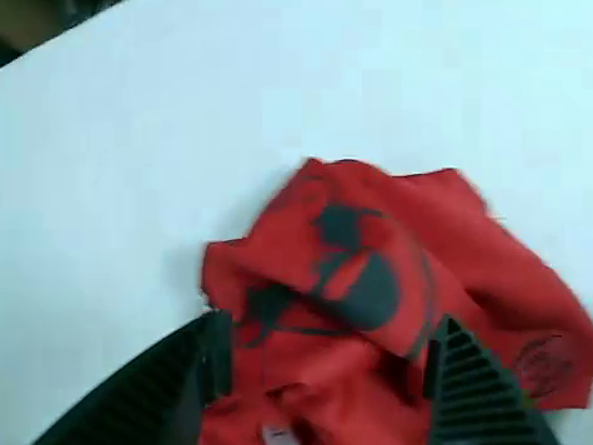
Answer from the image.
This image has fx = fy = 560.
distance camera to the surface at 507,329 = 276 mm
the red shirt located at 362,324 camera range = 258 mm
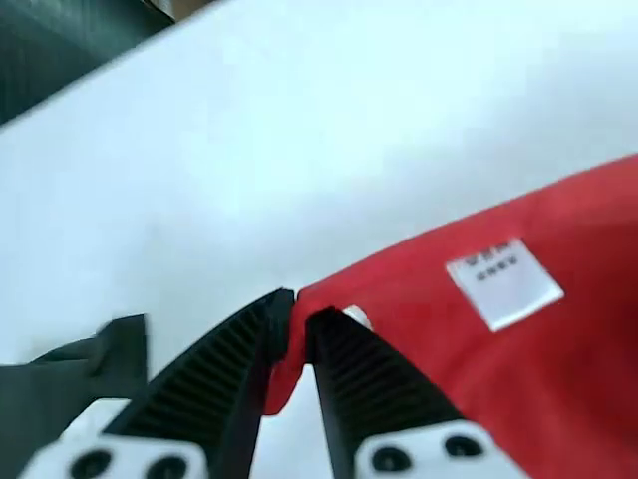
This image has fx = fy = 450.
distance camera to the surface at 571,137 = 245 mm
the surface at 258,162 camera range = 313 mm
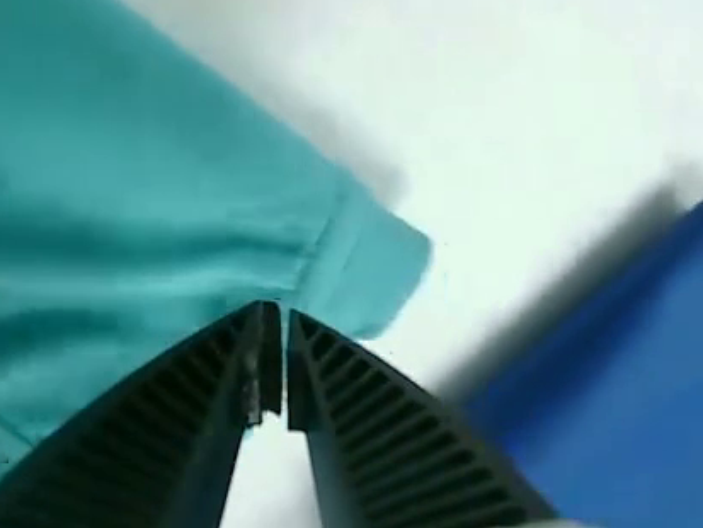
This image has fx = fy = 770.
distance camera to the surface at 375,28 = 160 mm
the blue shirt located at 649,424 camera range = 184 mm
